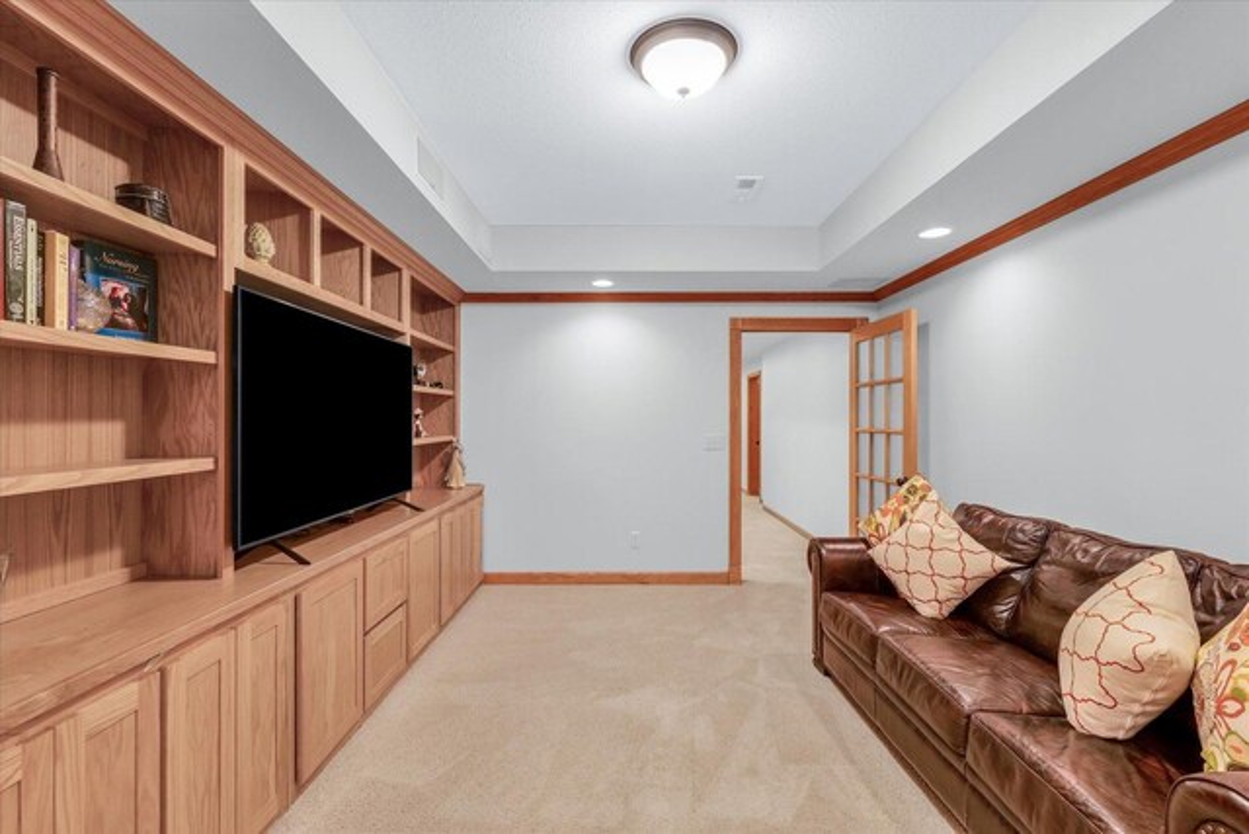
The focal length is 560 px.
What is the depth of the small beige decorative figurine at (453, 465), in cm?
423.0
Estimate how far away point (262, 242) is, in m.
2.066
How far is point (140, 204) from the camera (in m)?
1.591
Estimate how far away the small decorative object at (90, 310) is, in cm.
152.4
